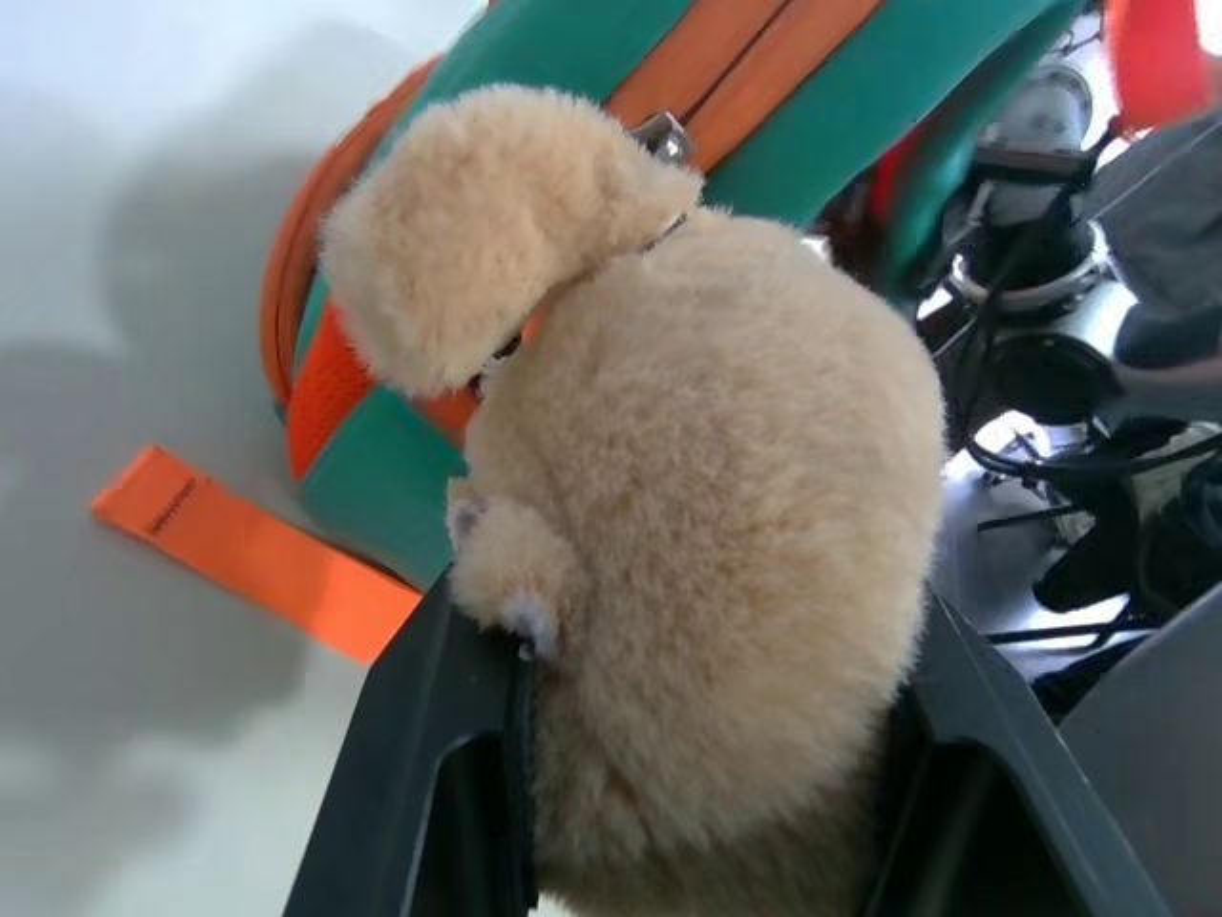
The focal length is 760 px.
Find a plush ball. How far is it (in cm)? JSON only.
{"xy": [705, 614], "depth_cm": 6.1}
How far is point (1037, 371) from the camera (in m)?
0.35
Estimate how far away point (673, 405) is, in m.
0.07
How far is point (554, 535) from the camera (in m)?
0.07
